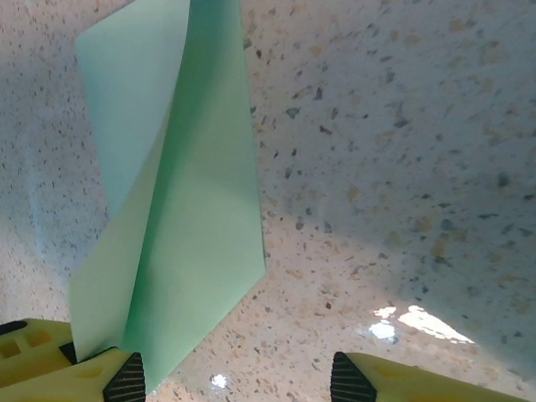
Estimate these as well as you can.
Tell me which way, left or right, the TCP should go for the plane near (190, 210). Answer in a sentence.
In the photo, the plane near (190, 210) is found to the left of the gripper.
Advance the TCP 7.2 inches along its approach direction: would it remain short of the plane near (190, 210)? True or false?
false
What's the gripper-frame vertical offset between the gripper's line and the plane near (190, 210)? Answer in a sentence.
In the gripper's own frame, the plane near (190, 210)'s up/down displacement from the approach line is 0.3 inches up.
